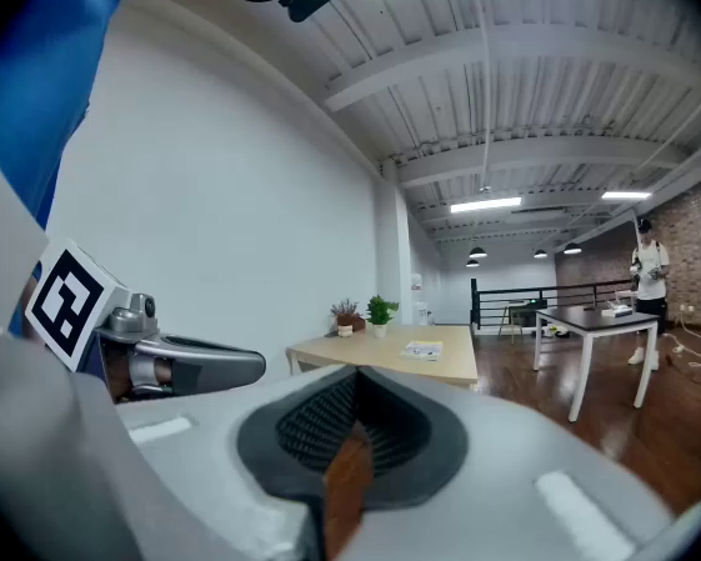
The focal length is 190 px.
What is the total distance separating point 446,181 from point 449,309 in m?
4.007

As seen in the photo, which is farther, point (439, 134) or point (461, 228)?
point (461, 228)

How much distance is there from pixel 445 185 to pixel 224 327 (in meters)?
3.908

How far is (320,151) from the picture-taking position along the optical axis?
146.1 cm

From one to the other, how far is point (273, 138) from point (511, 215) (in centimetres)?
497.5

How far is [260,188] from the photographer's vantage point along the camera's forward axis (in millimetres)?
997

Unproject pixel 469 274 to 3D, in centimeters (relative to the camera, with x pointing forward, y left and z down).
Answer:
(528.6, -371.0, -17.5)

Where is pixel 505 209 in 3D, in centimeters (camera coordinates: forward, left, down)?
(345.1, -361.4, -165.1)

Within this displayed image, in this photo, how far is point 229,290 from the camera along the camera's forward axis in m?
0.855

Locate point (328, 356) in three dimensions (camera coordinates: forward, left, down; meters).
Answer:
(0.931, 0.117, 0.390)

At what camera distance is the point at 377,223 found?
2445mm

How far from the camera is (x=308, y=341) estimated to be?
49.41 inches

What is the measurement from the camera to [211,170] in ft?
2.442

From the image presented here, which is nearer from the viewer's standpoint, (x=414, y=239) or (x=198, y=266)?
(x=198, y=266)

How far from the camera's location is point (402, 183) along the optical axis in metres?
2.515

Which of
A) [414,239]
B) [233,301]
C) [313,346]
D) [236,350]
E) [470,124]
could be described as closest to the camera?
[236,350]

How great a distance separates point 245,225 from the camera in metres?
0.933

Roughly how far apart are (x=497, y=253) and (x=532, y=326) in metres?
2.639

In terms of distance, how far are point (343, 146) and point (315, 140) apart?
19.03 inches

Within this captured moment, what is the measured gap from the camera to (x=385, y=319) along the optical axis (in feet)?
4.200

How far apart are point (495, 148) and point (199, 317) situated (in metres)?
3.357

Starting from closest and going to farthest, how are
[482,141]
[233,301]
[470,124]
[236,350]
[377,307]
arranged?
[236,350], [233,301], [377,307], [470,124], [482,141]

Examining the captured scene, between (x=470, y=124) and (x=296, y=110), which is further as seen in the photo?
(x=470, y=124)
